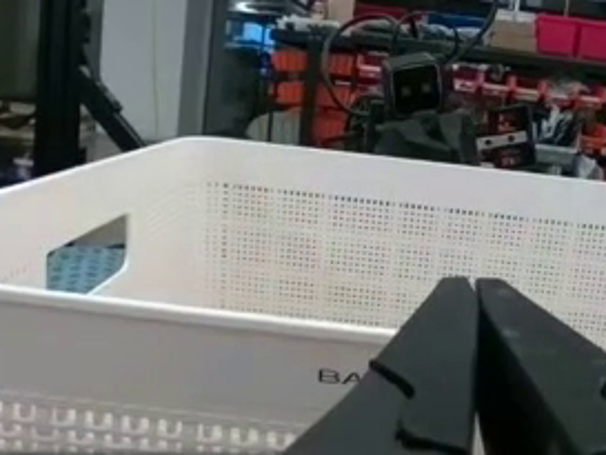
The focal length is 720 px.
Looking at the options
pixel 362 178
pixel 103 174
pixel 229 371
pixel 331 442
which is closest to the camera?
pixel 331 442

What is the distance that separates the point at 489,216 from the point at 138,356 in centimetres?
29.8

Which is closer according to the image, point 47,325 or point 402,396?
point 402,396

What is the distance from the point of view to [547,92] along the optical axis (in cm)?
208.5

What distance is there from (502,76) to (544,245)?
185.1 cm

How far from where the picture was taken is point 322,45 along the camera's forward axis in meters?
2.470

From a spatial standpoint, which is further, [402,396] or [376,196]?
[376,196]

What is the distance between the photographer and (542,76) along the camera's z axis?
2.103m

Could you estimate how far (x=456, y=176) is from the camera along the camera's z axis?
0.411 metres

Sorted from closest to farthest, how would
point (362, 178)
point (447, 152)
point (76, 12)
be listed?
point (362, 178)
point (447, 152)
point (76, 12)

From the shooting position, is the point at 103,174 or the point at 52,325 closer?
the point at 52,325

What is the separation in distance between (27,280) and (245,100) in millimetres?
5260

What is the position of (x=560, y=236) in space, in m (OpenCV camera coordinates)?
(0.151, 0.005, 0.405)

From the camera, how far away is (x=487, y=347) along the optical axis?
8.5 centimetres

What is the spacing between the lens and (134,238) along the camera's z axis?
0.341m

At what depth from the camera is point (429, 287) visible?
42.2cm

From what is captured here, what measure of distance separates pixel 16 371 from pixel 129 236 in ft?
0.594

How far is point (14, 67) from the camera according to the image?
17.548ft

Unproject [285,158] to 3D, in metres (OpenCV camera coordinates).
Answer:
(-0.009, -0.041, 0.425)

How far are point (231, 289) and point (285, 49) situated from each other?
225.8 centimetres

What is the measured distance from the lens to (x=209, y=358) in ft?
0.486

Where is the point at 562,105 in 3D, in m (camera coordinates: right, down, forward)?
(0.791, -0.370, 2.080)

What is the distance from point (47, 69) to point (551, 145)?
5.558 ft
